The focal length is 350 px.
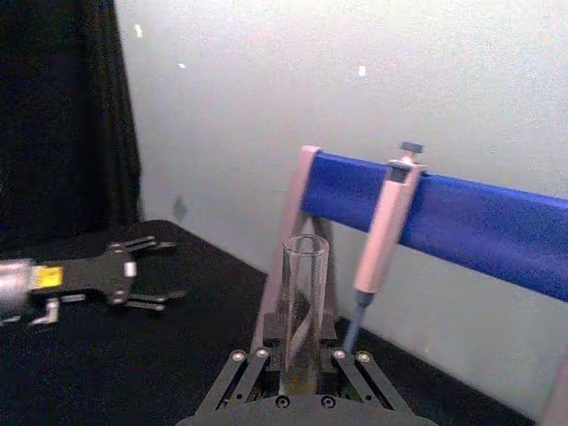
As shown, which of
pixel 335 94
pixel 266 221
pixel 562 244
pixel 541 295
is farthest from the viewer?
pixel 266 221

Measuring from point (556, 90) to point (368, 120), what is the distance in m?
0.196

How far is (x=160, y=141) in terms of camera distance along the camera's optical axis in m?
0.856

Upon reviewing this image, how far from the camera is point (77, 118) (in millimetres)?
871

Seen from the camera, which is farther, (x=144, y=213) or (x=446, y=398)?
(x=144, y=213)

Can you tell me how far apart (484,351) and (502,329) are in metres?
0.038

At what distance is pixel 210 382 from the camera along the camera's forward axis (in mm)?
414

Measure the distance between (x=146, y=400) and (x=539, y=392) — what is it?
0.431 m

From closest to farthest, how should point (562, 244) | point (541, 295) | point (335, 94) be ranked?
point (562, 244), point (541, 295), point (335, 94)

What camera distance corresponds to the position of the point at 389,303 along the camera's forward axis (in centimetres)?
48.9

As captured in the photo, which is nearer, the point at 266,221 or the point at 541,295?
the point at 541,295

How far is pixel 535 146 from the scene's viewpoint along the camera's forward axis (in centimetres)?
33.4

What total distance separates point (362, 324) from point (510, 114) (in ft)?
1.114

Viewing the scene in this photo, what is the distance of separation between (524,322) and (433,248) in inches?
7.01

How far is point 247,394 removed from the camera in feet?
0.377

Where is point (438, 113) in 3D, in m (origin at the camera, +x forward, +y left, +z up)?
(0.390, -0.176, 0.112)

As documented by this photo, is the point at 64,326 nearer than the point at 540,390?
No

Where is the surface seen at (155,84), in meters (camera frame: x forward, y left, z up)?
(0.808, 0.292, 0.299)

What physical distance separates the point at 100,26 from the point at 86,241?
522 mm

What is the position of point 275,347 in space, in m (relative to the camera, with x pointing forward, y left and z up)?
(0.140, 0.002, -0.054)

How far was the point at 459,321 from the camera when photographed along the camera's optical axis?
42.5 centimetres

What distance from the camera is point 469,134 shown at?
1.222 ft

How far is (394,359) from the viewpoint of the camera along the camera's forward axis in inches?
18.17
